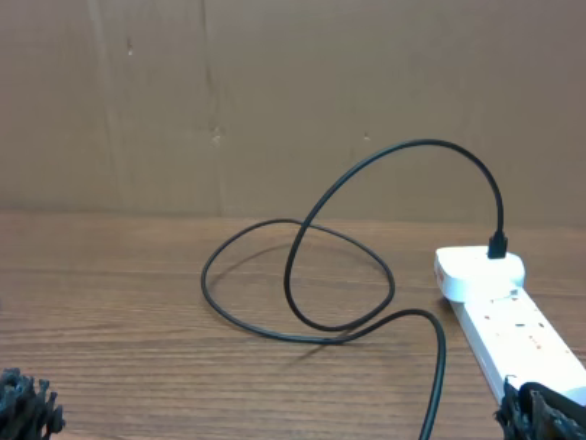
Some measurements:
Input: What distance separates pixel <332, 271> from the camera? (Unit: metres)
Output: 0.506 m
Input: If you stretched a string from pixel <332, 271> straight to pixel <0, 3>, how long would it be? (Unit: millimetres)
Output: 525 mm
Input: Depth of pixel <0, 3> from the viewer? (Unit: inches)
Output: 22.9 in
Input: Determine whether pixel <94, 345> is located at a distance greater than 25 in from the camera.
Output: nope
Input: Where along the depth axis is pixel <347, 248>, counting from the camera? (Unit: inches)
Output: 21.9 in
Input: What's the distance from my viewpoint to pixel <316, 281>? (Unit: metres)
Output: 0.488 m
